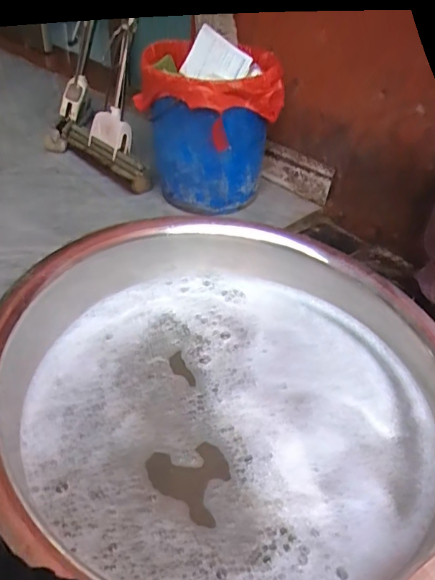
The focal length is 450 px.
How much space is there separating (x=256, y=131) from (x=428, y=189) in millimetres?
406

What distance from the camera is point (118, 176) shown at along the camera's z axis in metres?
1.268

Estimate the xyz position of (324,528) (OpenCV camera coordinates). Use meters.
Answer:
(0.112, 0.251, 0.477)

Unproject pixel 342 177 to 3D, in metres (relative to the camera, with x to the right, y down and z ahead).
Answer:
(0.310, -0.279, 1.130)

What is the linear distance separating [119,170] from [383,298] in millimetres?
840

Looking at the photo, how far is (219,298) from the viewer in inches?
30.11

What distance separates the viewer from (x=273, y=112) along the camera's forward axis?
101.4cm

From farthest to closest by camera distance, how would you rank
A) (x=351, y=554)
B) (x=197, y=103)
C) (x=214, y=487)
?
(x=197, y=103)
(x=214, y=487)
(x=351, y=554)

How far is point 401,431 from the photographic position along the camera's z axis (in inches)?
23.05

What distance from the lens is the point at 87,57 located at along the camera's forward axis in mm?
1196

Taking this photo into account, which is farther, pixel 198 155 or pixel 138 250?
pixel 198 155

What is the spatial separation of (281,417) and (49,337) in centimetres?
33.9

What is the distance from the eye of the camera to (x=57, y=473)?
507 mm

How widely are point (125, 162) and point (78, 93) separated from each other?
27.5cm

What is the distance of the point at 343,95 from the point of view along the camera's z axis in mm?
1040

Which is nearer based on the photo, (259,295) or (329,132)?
(259,295)

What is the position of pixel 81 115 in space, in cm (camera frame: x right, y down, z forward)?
(-40.8, -52.4, 136.4)

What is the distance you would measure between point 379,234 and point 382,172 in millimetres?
156

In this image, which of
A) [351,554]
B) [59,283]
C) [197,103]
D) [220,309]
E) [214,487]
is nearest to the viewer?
[351,554]

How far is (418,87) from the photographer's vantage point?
92.1 cm

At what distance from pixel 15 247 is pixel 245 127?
57.3 centimetres

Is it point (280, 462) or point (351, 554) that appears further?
point (280, 462)

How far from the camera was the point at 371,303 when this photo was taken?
2.416 feet
